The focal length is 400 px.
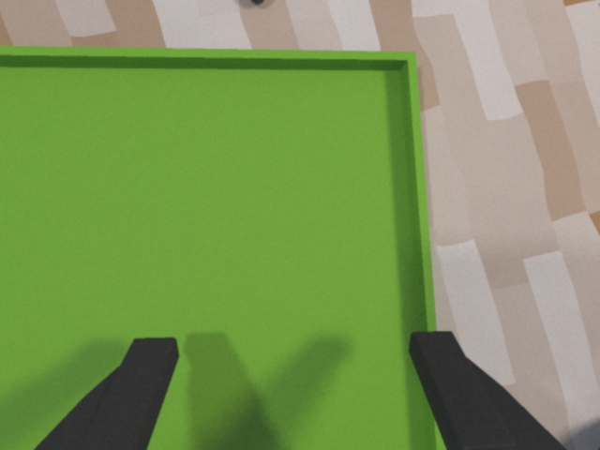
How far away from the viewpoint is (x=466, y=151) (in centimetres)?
14.0

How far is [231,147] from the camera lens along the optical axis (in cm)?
12.8

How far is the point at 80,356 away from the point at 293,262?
0.069 metres

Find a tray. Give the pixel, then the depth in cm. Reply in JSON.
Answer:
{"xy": [217, 242], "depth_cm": 12.5}

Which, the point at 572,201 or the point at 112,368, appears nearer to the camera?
the point at 112,368

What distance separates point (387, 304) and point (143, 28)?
0.121 metres

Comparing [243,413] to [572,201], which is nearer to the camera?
[243,413]

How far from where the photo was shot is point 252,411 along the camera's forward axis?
12.1cm

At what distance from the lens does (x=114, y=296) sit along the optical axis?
120mm

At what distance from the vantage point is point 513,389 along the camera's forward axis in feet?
0.437

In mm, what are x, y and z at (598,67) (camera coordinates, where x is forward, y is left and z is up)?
(149, -112, 59)

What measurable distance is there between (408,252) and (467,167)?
3.8cm

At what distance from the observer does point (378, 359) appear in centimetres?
12.6

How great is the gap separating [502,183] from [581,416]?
0.083 m

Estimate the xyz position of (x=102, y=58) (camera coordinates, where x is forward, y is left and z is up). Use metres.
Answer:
(0.121, 0.060, 0.050)

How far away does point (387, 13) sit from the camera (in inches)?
5.60

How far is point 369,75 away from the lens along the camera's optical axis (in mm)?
136
